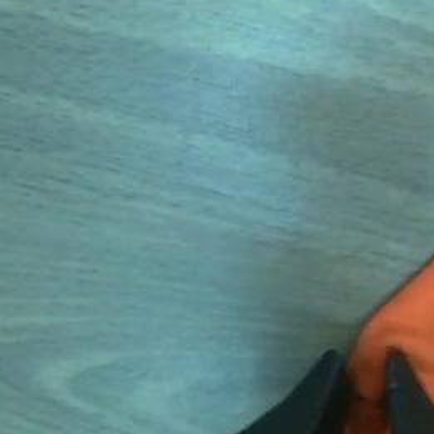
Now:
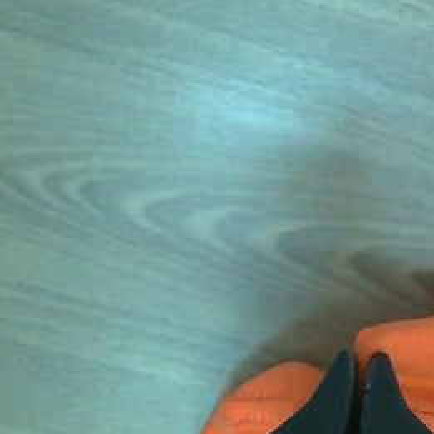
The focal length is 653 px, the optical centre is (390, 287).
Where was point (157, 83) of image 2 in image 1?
[73, 204]
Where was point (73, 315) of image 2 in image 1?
out of view
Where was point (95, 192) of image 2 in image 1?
out of view
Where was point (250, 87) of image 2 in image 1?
[212, 202]
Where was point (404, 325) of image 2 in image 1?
out of view
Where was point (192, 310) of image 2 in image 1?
out of view
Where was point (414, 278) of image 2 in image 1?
out of view
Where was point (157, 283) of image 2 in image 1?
out of view
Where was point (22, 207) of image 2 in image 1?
out of view
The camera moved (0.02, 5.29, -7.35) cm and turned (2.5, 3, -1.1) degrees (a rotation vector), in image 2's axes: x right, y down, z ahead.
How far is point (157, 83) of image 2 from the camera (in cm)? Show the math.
Match in image 1: (73, 204)
Lens distortion: small
With the camera's turn undone = (73, 204) rotated by (-2.5, -3, 1.1) degrees = (33, 224)
Shift in y = 224 - 83 = 141 px
Pixels from centre = 224 - 287 = -63 px
Depth = (focal length * move down - pixels from centre * move ahead) / shift = (653 * 5.29 - (-63) * (-7.35)) / 141 = (3454.37 - 463.05) / 141 = 2991.32 / 141 = 21.2 cm
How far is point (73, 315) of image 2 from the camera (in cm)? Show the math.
Match in image 1: out of view, so can't triangulate
Depth by eye ≈ 22.2 cm
